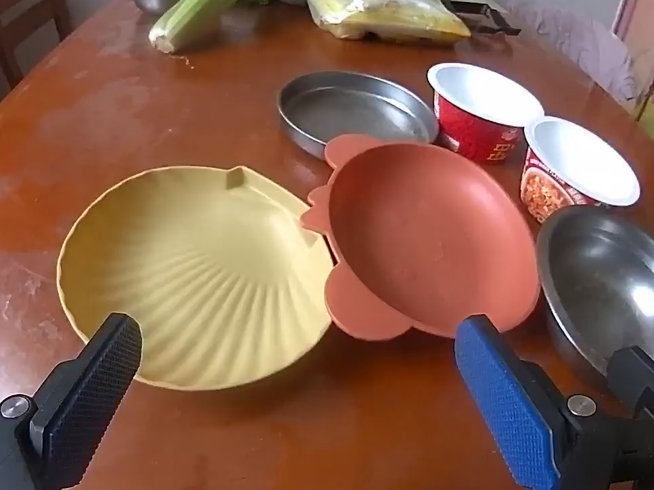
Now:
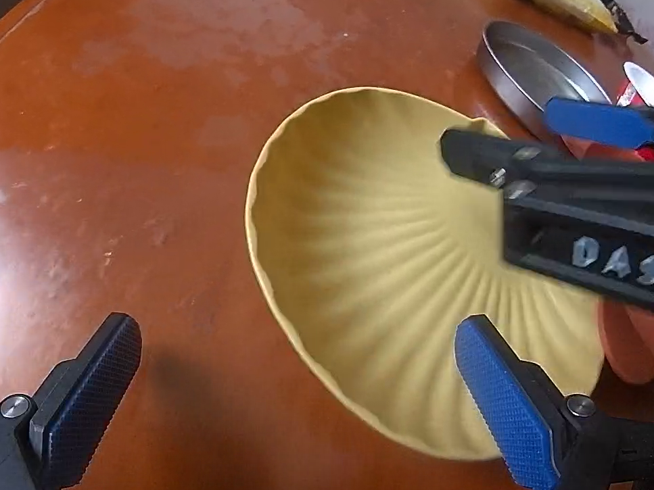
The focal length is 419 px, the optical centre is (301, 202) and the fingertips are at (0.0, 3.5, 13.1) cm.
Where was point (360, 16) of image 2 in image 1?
[187, 111]
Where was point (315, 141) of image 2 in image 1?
[114, 216]
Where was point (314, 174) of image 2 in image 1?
[116, 235]
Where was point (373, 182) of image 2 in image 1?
[162, 234]
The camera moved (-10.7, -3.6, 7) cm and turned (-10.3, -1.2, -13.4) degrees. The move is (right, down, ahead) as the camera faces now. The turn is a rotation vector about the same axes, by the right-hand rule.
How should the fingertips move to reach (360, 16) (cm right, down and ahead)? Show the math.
Match in image 1: (187, 111)
Lens distortion: too large to triangulate
Estimated depth ≈ 26.8 cm
Right of the camera ≈ 4.1 cm
Down from the camera ≈ -12.9 cm
From the fingertips = (right, down, depth) − fingertips = (4.1, -12.9, 26.8) − (0.0, 3.5, 13.1) = (4.1, -16.4, 13.7) cm
Between the fingers? no
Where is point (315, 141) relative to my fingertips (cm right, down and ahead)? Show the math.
Match in image 1: (114, 216)
Lens distortion: too large to triangulate
Estimated depth ≈ 15.9 cm
Right of the camera = (x − centre x) × depth / focal length = (315 − 301) × 15.9 / 419 = 0.5 cm
Down from the camera = (y − centre y) × depth / focal length = (141 − 202) × 15.9 / 419 = -2.3 cm
From the fingertips = (right, down, depth) − fingertips = (0.5, -2.3, 15.9) − (0.0, 3.5, 13.1) = (0.5, -5.8, 2.8) cm
Between the fingers? no
